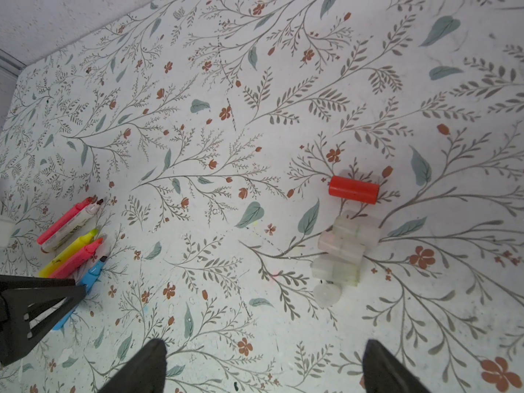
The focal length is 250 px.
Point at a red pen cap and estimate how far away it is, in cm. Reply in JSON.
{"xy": [344, 188], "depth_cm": 20.3}
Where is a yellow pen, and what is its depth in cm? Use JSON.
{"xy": [85, 240], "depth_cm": 33.3}
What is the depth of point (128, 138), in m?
0.36
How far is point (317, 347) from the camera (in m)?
0.20
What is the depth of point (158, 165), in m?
0.32
